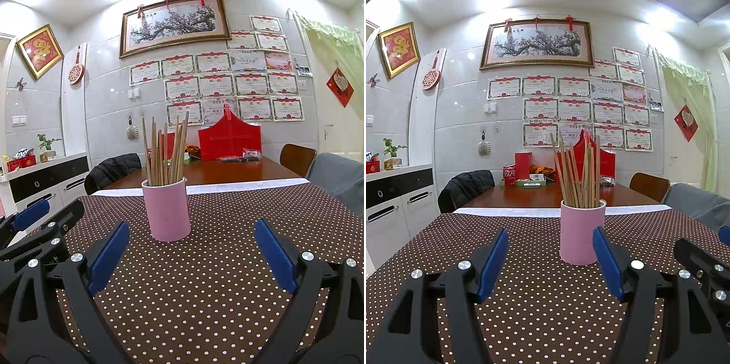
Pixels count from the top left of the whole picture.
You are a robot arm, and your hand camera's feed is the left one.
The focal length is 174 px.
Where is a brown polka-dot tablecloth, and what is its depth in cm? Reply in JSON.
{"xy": [206, 276], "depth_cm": 20.8}
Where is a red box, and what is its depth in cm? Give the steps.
Position in the image: (229, 141)
Opposite edges: (198, 134), (260, 127)
Size in the image = √((260 − 198)² + (134 − 127)²) = 62 px
Real size ≈ 40.4 cm
Depth = focal length × real size ÷ size in the image = 174 × 40.4 ÷ 62 = 113.4 cm
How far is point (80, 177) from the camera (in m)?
1.322
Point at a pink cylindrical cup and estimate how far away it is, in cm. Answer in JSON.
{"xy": [167, 209], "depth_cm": 28.6}
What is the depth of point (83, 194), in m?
1.339
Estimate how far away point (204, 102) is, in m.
1.224
